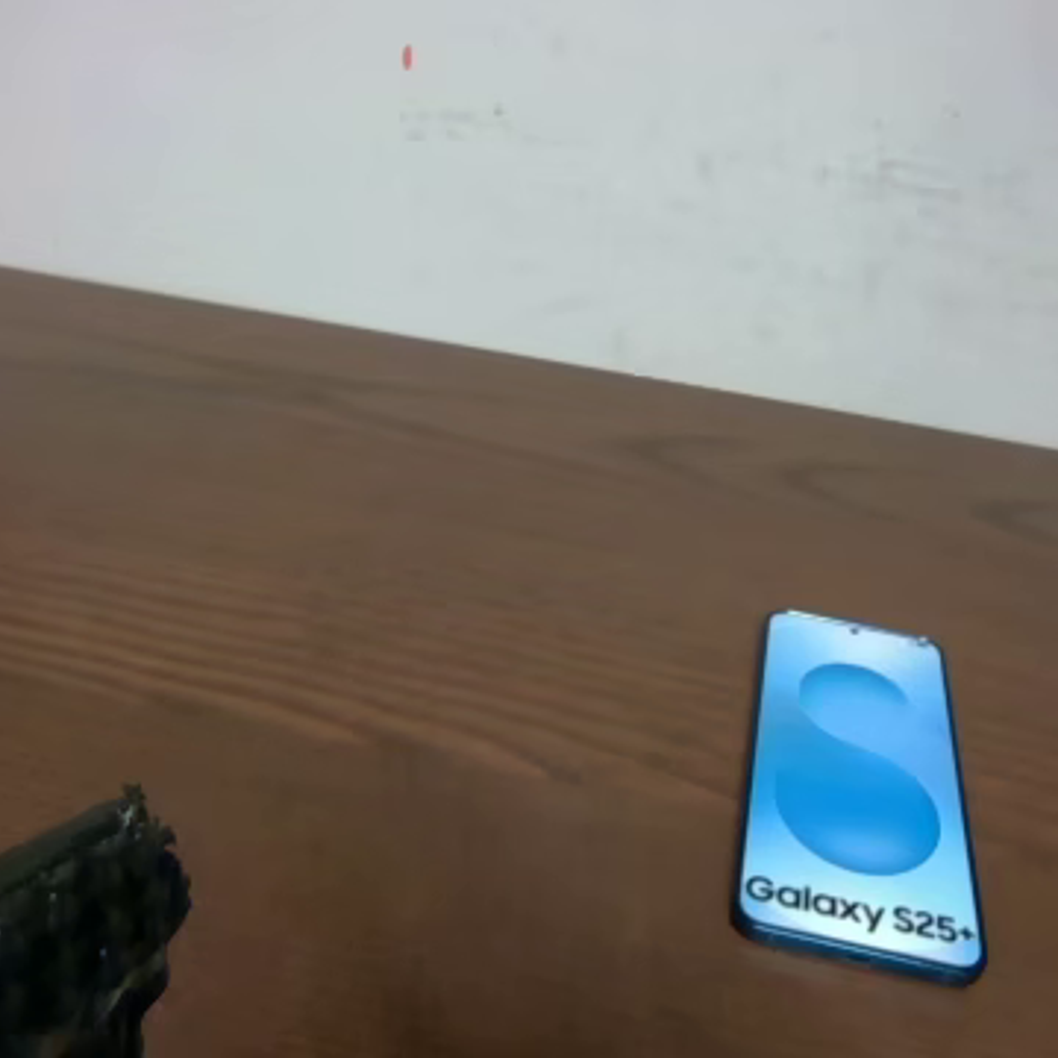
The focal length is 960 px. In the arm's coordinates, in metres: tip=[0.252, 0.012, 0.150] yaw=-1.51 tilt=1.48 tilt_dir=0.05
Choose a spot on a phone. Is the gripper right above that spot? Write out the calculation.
Phone: at (853, 880)
Spot straight below the gripper: below the picture
Error right in the picture ≈ 0.088 m
Error up in the picture ≈ 0.132 m
Picture right, in the arm's axes = (cos(yaw), sin(yaw)) = (cos(-1.51), sin(-1.51)) = (0.061, -0.998)
Picture up, in the arm's axes = (-sin(yaw), cos(yaw)) = (0.998, 0.061)
Move = error right * picture right + error up * picture up = 0.088 * (0.061, -0.998) + 0.132 * (0.998, 0.061) = (0.137, -0.080) m
Target = tip + move = (0.252, 0.012) + (0.137, -0.080) = (0.389, -0.068) m
Distance to move = sqrt(0.137^2 + (-0.080)^2) = 0.159 m
Lined up (within 0.02 m)? 0.159 >= 0.02, so no
